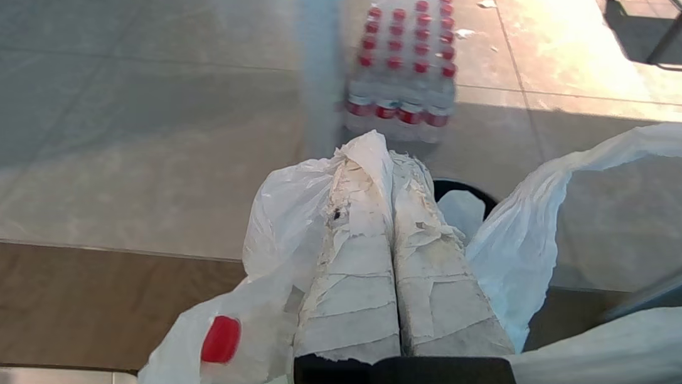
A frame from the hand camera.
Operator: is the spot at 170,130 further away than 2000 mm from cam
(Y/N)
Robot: N
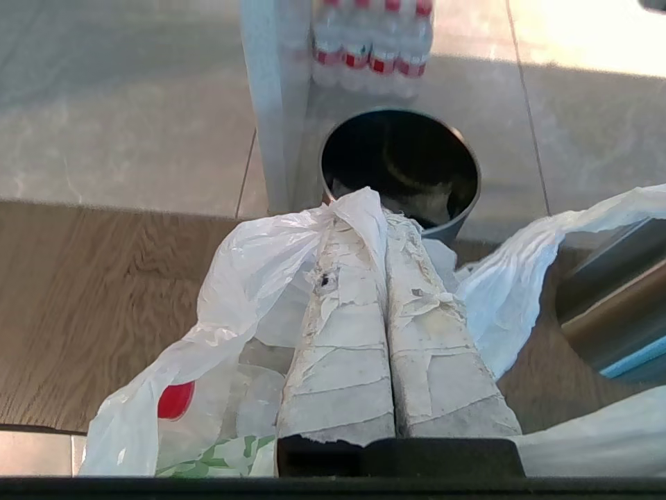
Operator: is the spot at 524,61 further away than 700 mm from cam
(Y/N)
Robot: Y
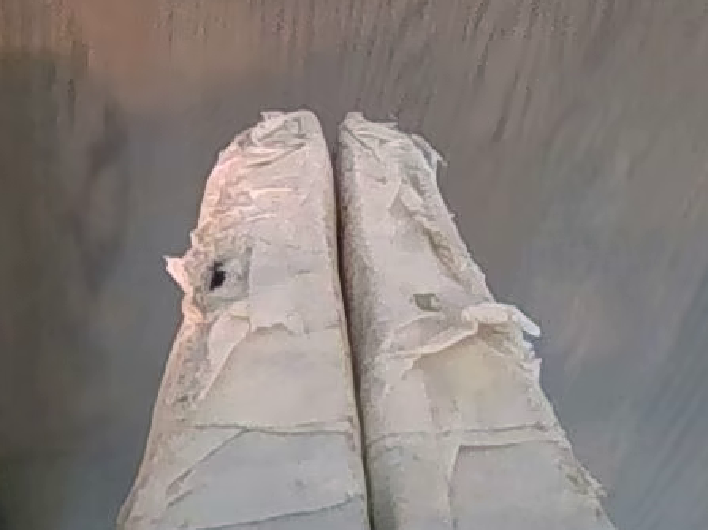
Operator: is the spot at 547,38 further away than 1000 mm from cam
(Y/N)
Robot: N
